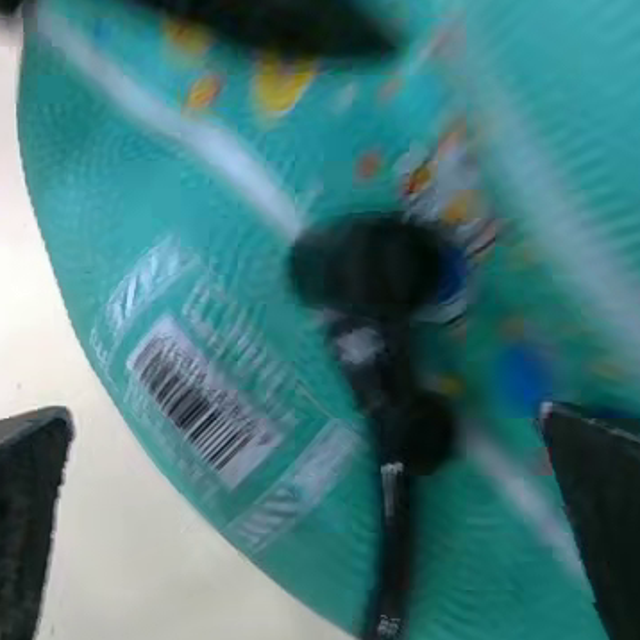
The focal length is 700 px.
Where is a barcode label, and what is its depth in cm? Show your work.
Pixel: (208, 412)
Opposite edges: (142, 342), (258, 464)
Apparent span = √((258 − 142)² + (464 − 342)²) = 168 px
Real span ≈ 3.3 cm
Distance from the camera = focal length × real span / apparent span = 700 × 3.3 / 168 = 13.8 cm
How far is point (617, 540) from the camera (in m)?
0.08
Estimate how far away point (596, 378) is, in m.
0.09
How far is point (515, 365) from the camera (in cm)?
10.4
